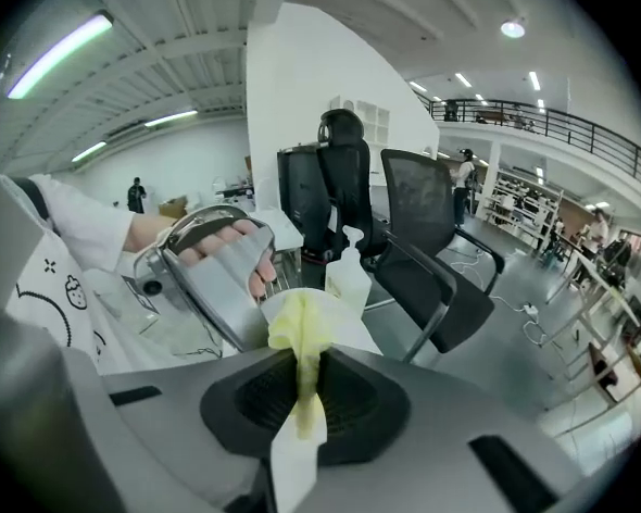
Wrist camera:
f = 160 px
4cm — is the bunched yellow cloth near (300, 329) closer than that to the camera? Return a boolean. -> false
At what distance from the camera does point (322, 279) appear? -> about 139cm
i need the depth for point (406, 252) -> about 52cm
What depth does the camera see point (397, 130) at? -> about 231cm
